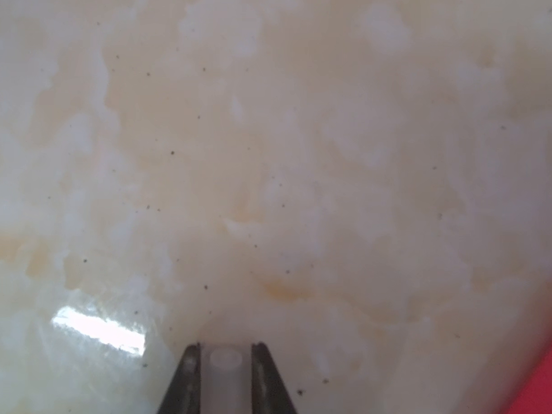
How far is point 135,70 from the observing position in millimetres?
91

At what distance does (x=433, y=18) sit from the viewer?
106mm

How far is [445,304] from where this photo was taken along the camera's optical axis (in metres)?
0.11

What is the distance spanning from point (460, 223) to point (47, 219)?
0.443ft

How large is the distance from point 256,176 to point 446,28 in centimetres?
7.7

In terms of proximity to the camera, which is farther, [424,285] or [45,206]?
[424,285]

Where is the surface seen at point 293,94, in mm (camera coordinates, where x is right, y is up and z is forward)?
(5, 35, 100)

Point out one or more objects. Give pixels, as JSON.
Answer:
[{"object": "clear pen cap", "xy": [224, 379]}]

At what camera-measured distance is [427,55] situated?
10.7 centimetres

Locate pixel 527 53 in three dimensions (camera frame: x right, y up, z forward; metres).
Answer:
(0.080, 0.047, 0.112)

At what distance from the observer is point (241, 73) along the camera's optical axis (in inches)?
3.82

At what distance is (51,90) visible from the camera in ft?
0.29

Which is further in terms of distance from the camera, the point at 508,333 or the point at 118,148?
the point at 508,333

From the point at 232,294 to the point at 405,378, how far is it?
0.06 m

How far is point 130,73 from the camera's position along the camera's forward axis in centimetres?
9.1

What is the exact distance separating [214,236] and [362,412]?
72 millimetres

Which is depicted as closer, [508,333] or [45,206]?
[45,206]

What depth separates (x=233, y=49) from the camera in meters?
0.10
